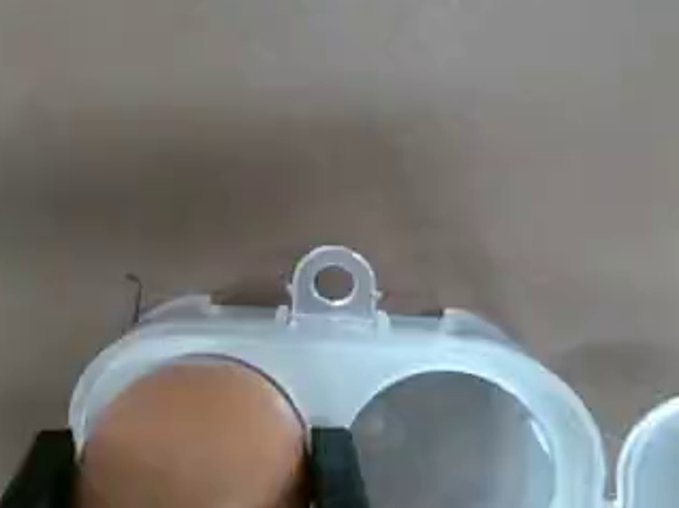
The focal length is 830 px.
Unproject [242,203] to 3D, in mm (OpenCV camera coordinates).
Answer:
(-21, -11, 179)

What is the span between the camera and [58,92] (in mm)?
172

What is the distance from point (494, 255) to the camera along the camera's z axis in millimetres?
184

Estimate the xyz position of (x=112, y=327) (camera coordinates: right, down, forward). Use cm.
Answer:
(-5.1, 1.6, 18.4)

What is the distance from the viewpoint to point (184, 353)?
155mm

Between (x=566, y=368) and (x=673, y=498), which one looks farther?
(x=566, y=368)

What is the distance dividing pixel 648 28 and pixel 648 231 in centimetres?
4.3

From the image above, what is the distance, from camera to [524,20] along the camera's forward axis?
0.571 ft

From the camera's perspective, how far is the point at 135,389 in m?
0.14

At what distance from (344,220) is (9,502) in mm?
90

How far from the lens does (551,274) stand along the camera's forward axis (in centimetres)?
18.5

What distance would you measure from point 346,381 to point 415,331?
16 mm

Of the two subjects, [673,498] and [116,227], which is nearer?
[673,498]

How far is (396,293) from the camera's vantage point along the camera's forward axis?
185 mm

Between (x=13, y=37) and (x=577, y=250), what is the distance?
130mm

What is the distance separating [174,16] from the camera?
0.559 feet
